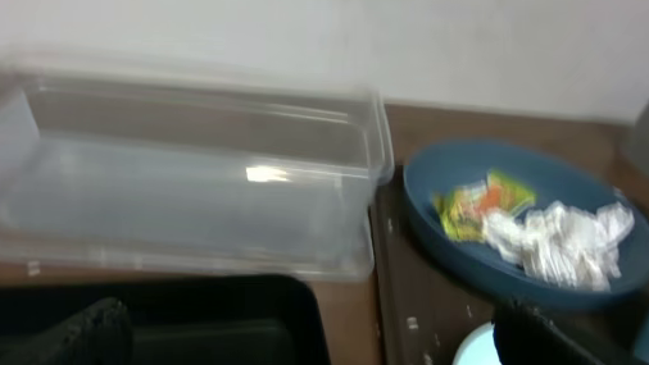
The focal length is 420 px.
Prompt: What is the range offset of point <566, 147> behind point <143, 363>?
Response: 32.5 centimeters

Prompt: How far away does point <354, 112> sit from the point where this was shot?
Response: 37.4 centimeters

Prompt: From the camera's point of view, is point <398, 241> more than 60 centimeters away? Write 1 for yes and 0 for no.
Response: 0

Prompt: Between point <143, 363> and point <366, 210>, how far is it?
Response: 17.1 centimeters

